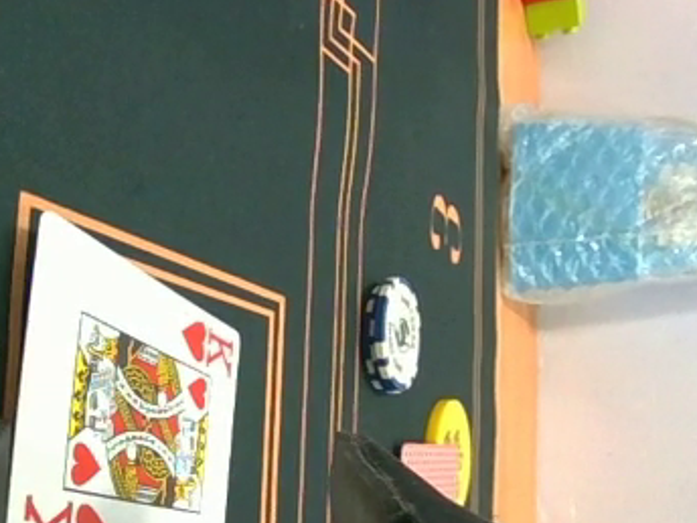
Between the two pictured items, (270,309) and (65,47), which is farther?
(270,309)

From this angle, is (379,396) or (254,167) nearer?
(254,167)

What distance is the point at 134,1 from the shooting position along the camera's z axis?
19.0 centimetres

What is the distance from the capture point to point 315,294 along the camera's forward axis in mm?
269

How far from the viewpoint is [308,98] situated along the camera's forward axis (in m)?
0.272

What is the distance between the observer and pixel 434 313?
37.8 centimetres

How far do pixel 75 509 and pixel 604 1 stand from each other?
0.556 m

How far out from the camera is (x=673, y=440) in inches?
21.43

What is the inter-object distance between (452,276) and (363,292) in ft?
0.351

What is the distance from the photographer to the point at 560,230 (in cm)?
48.9

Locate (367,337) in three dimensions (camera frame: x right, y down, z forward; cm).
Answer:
(0.6, 2.6, 29.9)

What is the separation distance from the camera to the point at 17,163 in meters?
0.152

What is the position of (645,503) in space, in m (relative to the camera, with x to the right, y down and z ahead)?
(0.174, 0.145, 0.541)

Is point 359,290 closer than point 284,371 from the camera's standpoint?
No

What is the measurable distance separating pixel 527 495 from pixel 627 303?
5.34 inches

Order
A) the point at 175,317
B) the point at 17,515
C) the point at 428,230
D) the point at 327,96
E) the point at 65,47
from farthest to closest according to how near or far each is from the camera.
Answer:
the point at 428,230
the point at 327,96
the point at 175,317
the point at 65,47
the point at 17,515

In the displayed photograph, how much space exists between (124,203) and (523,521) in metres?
0.409

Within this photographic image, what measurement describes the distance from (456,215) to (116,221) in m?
0.261

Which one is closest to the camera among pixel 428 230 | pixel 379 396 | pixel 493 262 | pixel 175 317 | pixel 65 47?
pixel 65 47

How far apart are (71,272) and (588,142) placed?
37.6 centimetres

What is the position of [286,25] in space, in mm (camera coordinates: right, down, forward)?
(-19, -68, 261)

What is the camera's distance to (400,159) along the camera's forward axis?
1.135ft

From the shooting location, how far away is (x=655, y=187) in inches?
19.06
